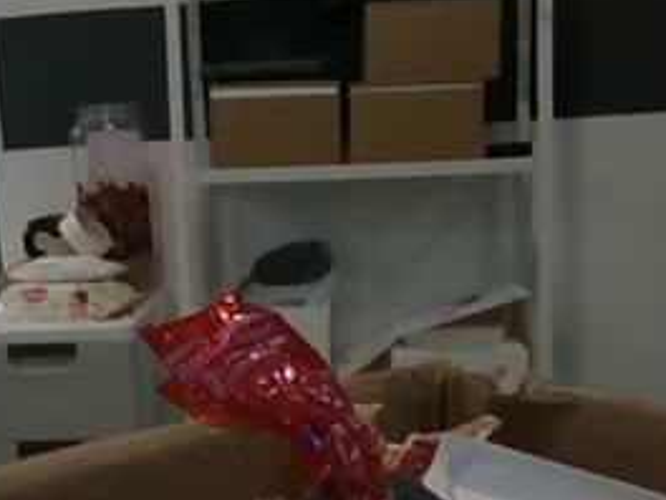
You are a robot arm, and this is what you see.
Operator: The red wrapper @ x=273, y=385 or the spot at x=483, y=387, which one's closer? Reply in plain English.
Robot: The red wrapper @ x=273, y=385 sits closer.
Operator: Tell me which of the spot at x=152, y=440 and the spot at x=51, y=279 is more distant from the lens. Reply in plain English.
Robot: The spot at x=51, y=279 is further.
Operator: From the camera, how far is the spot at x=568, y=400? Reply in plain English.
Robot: It's roughly 44.4 centimeters from the lens.
